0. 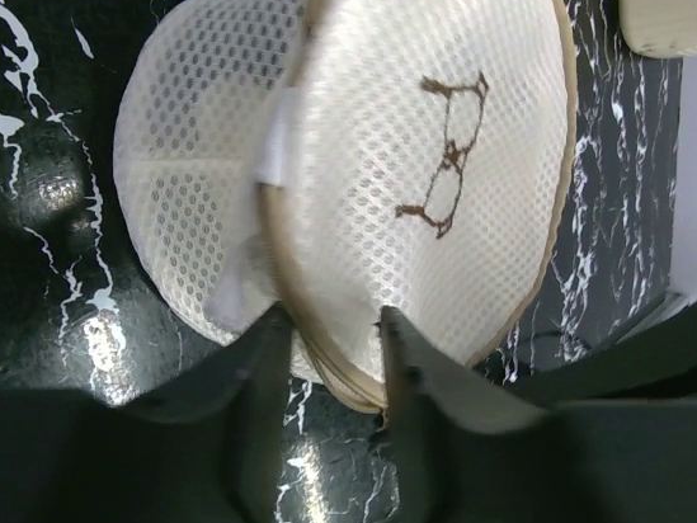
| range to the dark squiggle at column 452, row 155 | 16.0 cm. |
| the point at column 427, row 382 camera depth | 8.9 cm. |
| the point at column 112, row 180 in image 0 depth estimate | 18.7 cm. |
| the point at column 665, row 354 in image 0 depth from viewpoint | 15.0 cm. |
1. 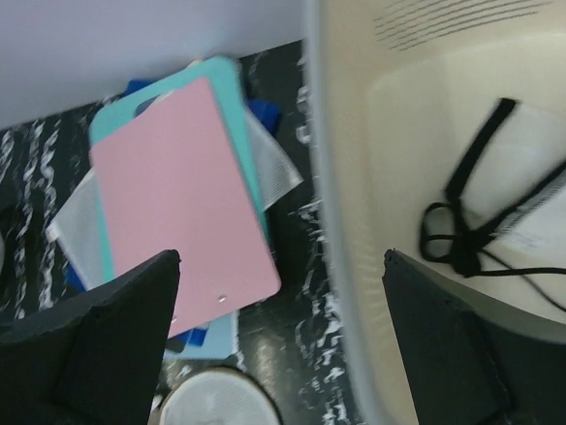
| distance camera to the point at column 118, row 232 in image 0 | 19.1 cm. |
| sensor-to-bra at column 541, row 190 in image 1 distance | 35.1 cm. |
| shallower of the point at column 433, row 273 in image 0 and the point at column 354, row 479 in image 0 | The point at column 433, row 273 in image 0. |
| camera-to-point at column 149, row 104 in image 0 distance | 15.6 cm. |
